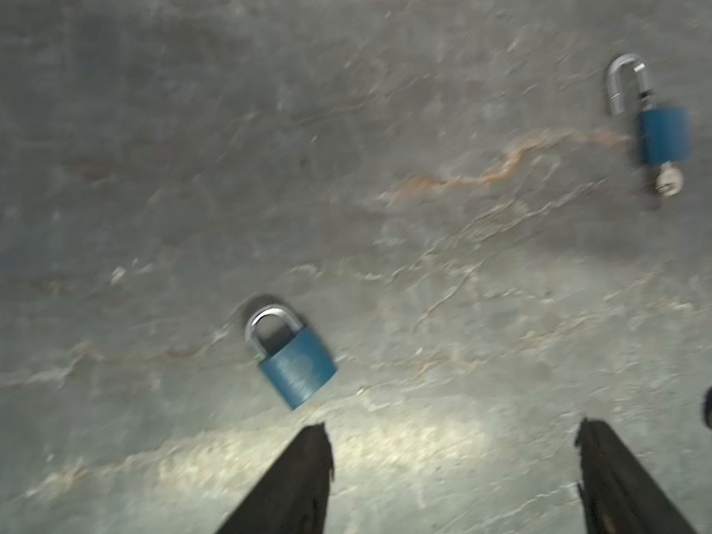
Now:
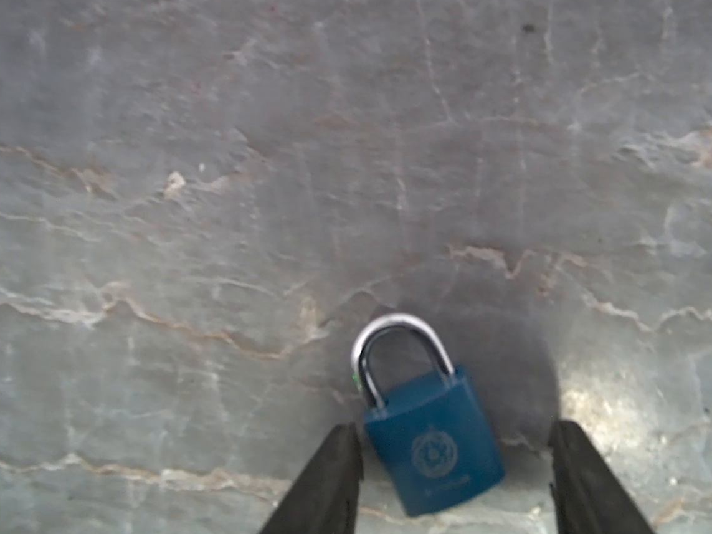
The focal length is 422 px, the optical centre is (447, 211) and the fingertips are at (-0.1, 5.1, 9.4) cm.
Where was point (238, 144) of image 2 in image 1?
[157, 244]
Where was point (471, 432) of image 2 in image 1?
[317, 352]
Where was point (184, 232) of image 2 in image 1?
[126, 301]
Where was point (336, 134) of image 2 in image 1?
[214, 227]
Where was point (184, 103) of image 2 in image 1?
[120, 229]
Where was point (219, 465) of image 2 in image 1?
[167, 437]
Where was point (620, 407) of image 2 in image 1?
[385, 322]
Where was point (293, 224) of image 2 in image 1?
[196, 278]
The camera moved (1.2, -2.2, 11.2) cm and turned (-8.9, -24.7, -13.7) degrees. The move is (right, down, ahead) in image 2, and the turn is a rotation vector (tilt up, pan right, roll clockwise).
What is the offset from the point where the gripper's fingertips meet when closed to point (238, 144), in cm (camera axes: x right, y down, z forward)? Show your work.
Match in image 1: (157, 244)
Lens distortion: small
With the camera's turn undone = (157, 244) rotated by (8.9, 24.7, 13.7) degrees = (379, 139)
Disparity in x = 379 - 238 = 141 px
Pixels from centre = 379 - 447 = -68 px
Depth = (focal length * move right - pixels from centre * move ahead) / disparity = (422 * 1.2 - (-68) * 11.2) / 141 = (506.4 - (-761.6)) / 141 = 1268 / 141 = 9.0 cm
Right of the camera = (x - centre x) * depth / focal length = (238 - 447) * 9.0 / 422 = -4.5 cm
Down from the camera = (y - centre y) * depth / focal length = (144 - 211) * 9.0 / 422 = -1.4 cm
From the fingertips = (right, down, depth) - fingertips = (-4.5, -1.4, 9.0) - (-0.1, 5.1, 9.4) = (-4.4, -6.5, -0.4) cm
Would closing now pinch that exact spot? no
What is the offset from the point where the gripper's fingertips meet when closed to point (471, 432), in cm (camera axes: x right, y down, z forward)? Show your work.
Match in image 1: (317, 352)
Lens distortion: small
With the camera's turn undone = (317, 352) rotated by (8.9, 24.7, 13.7) degrees = (483, 266)
Disparity in y = 266 - 432 = -166 px
Pixels from centre = 266 - 211 = 55 px
Depth = (focal length * move down - pixels from centre * move ahead) / disparity = (422 * (-2.2) - 55 * 11.2) / (-166) = (-928.4 - 616) / (-166) = -1544.4 / (-166) = 9.3 cm
Right of the camera ≈ 0.5 cm
Down from the camera ≈ 4.6 cm
From the fingertips = (right, down, depth) - fingertips = (0.5, 4.6, 9.3) - (-0.1, 5.1, 9.4) = (0.6, -0.5, -0.1) cm
Would closing now pinch that exact spot? yes
